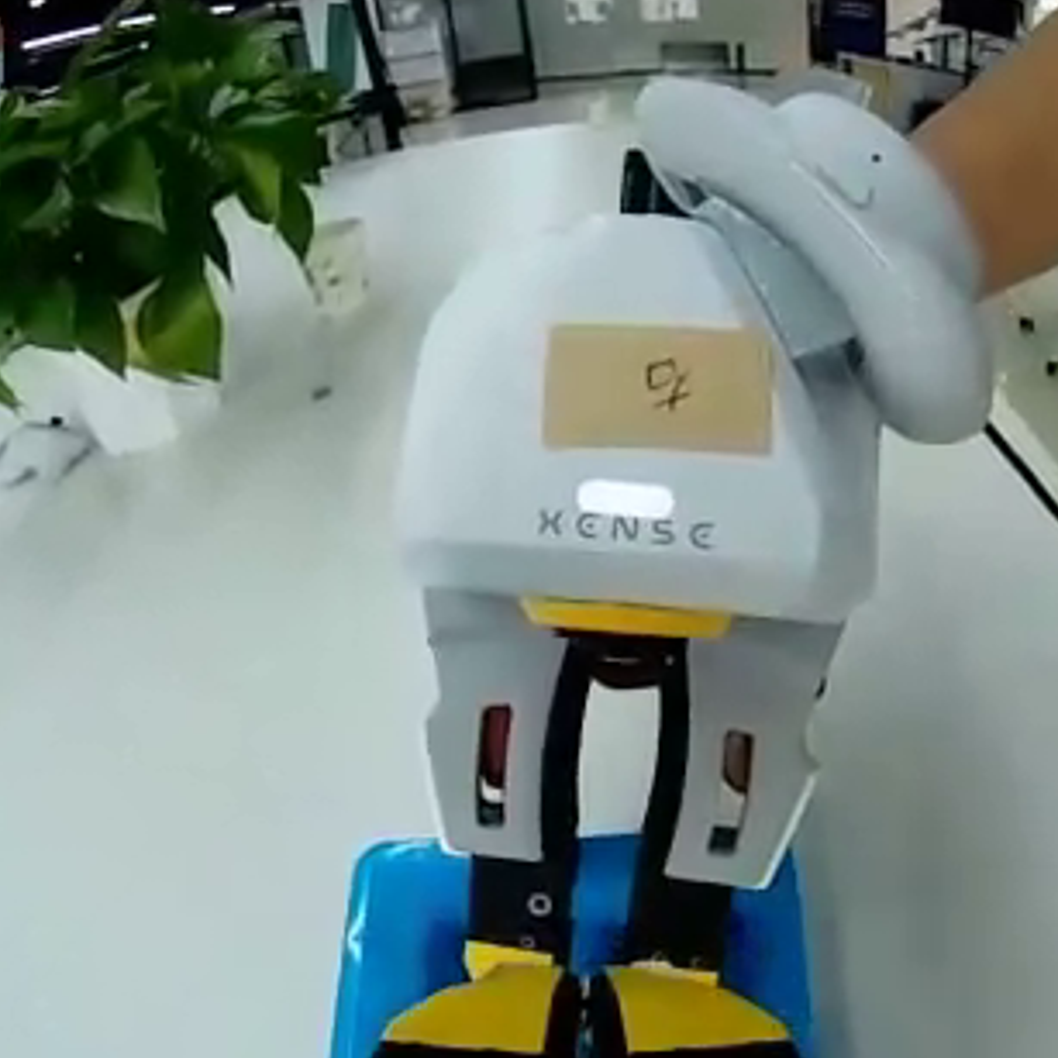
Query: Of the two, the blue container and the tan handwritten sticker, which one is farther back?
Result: blue container
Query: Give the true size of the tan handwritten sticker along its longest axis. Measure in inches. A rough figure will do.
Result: 1
